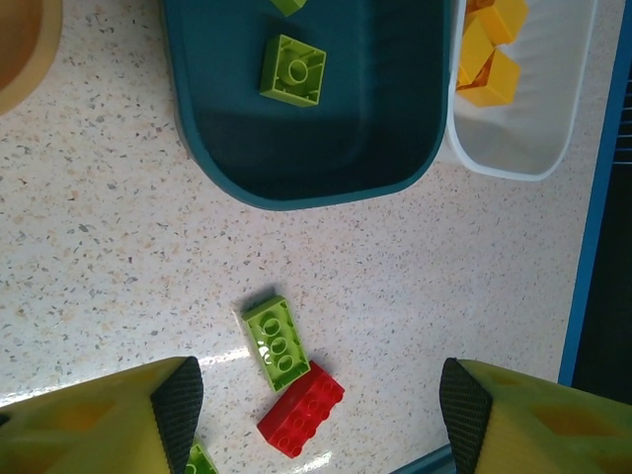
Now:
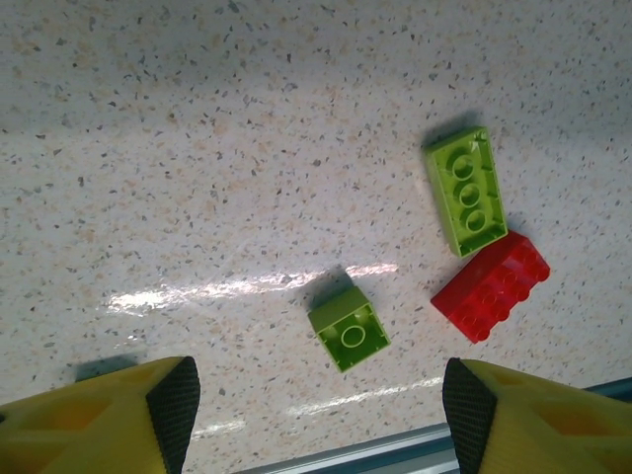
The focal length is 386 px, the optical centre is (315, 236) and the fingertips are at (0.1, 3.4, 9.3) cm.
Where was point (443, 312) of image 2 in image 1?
[265, 436]
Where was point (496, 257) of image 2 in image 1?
[303, 387]
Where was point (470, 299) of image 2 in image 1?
[285, 423]
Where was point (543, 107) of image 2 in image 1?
[331, 274]
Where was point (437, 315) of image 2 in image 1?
[264, 436]
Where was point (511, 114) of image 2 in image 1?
[307, 281]
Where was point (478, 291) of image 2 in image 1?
[291, 416]
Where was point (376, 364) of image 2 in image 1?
out of view
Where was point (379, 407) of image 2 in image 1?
out of view
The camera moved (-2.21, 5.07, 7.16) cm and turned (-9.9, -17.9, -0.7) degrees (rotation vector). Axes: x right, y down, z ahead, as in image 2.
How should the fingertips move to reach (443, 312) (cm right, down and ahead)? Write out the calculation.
Match in image 1: (265, 436)
Lens distortion: small
Corrected for the turn = (265, 436) rotated by (9.9, 17.9, 0.7) degrees = (384, 359)
Parallax in x = 384 - 443 = -59 px
Pixels from centre = 384 - 315 = 69 px
Depth = (focal length × move right - pixels from centre × move ahead) / parallax = (386 × (-2.21) - 69 × 7.16) / (-59) = (-853.06 - 494.04) / (-59) = -1347.1 / (-59) = 22.8 cm
Right of the camera = (x - centre x) × depth / focal length = (443 - 315) × 22.8 / 386 = 7.6 cm
Down from the camera = (y - centre y) × depth / focal length = (312 - 236) × 22.8 / 386 = 4.5 cm
Offset = (right, down, depth) - fingertips = (7.6, 4.5, 22.8) - (0.1, 3.4, 9.3) = (7.5, 1.1, 13.5) cm
Between the fingers? no
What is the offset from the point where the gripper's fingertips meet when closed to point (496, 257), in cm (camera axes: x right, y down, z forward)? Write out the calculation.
Match in image 1: (303, 387)
Lens distortion: small
Corrected for the turn = (303, 387) rotated by (9.9, 17.9, 0.7) degrees = (423, 319)
Parallax in x = 423 - 496 = -73 px
Pixels from centre = 423 - 315 = 108 px
Depth = (focal length × move right - pixels from centre × move ahead) / parallax = (386 × (-2.21) - 108 × 7.16) / (-73) = (-853.06 - 773.28) / (-73) = -1626.34 / (-73) = 22.3 cm
Right of the camera = (x - centre x) × depth / focal length = (496 - 315) × 22.3 / 386 = 10.5 cm
Down from the camera = (y - centre y) × depth / focal length = (257 - 236) × 22.3 / 386 = 1.2 cm
Offset = (right, down, depth) - fingertips = (10.5, 1.2, 22.3) - (0.1, 3.4, 9.3) = (10.4, -2.2, 13.0) cm
Between the fingers? no
